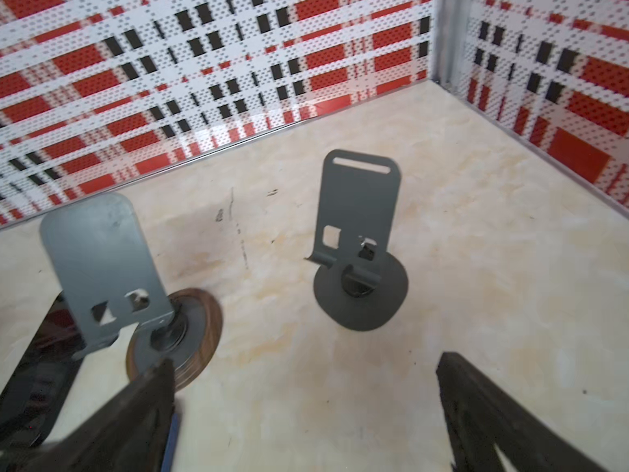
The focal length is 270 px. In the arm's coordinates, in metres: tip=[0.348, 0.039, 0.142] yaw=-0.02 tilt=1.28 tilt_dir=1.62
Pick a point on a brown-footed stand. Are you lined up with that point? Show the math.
Brown-footed stand: at (101, 259)
Going straight down, the gripper lands at: (350, 447)
Gap right in the image ≈ -0.159 m
Gap up in the image ≈ 0.095 m
Image right, in the arm's axes = (cos(yaw), sin(yaw)) = (cos(-0.02), sin(-0.02)) = (1.000, -0.020)
Image up, in the arm's axes = (-sin(yaw), cos(yaw)) = (0.020, 1.000)
Move = gap right × image right + gap up × image up = -0.159 × (1.000, -0.020) + 0.095 × (0.020, 1.000) = (-0.157, 0.098) m
Goal = tip + move = (0.348, 0.039) + (-0.157, 0.098) = (0.191, 0.137) m
Distance to move = √((-0.157)² + 0.098²) = 0.185 m
Lined up (within 0.02 m)? 0.185 ≥ 0.02, so no
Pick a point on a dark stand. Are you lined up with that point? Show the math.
Dark stand: at (359, 237)
Going straight down, the gripper lands at: (350, 447)
Gap right in the image ≈ 0.029 m
Gap up in the image ≈ 0.104 m
Image right, in the arm's axes = (cos(yaw), sin(yaw)) = (cos(-0.02), sin(-0.02)) = (1.000, -0.020)
Image up, in the arm's axes = (-sin(yaw), cos(yaw)) = (0.020, 1.000)
Move = gap right × image right + gap up × image up = 0.029 × (1.000, -0.020) + 0.104 × (0.020, 1.000) = (0.031, 0.103) m
Goal = tip + move = (0.348, 0.039) + (0.031, 0.103) = (0.379, 0.142) m
Distance to move = √(0.031² + 0.103²) = 0.108 m
Lined up (within 0.02 m)? 0.108 ≥ 0.02, so no
